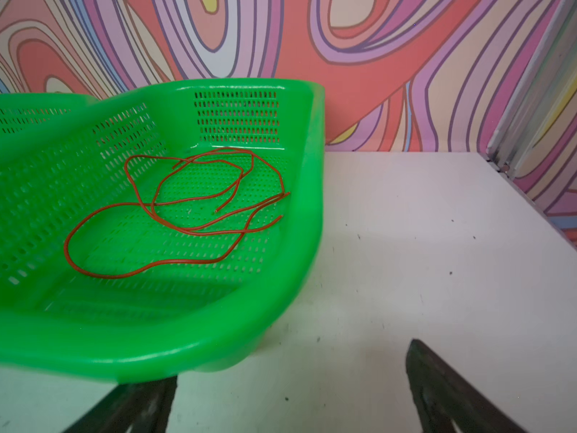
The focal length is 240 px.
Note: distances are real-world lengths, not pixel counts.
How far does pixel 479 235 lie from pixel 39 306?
0.410 metres

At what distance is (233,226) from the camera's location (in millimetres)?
266

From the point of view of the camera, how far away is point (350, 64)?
355 mm

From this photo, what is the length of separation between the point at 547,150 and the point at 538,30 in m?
0.145

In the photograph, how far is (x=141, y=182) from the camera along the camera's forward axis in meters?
0.327

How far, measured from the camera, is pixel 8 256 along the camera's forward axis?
0.617ft

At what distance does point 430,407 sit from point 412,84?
39.6 cm

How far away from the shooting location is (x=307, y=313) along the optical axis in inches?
7.60

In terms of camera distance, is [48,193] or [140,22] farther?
[140,22]

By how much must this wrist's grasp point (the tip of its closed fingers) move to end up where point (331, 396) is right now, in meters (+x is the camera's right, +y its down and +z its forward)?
(0.029, 0.058, 0.061)

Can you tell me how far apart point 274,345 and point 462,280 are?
0.171 meters

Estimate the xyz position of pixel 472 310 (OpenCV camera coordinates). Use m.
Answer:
(0.147, 0.070, 0.193)

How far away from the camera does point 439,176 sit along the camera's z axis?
12.96 inches

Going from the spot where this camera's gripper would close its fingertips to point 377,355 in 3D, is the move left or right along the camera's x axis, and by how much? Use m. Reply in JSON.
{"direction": "right", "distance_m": 0.063}

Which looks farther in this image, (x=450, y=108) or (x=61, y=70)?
(x=61, y=70)

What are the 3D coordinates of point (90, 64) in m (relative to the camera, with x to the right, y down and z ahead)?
(-0.322, -0.233, 0.393)

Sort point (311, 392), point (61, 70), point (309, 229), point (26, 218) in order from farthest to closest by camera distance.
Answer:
point (61, 70), point (26, 218), point (311, 392), point (309, 229)

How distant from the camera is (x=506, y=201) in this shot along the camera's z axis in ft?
0.943

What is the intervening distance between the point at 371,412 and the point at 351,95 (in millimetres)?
374

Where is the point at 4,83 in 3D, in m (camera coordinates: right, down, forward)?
(-0.502, -0.221, 0.424)

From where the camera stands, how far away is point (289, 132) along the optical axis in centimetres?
35.8

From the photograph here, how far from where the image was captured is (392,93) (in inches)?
14.60

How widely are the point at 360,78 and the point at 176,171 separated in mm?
303

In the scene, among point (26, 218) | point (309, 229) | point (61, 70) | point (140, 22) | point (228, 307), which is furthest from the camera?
point (61, 70)

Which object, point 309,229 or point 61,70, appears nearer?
point 309,229

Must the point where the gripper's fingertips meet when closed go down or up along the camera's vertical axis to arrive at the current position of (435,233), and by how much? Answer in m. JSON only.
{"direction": "up", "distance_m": 0.033}

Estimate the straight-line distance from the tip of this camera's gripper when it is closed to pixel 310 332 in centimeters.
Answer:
9.6
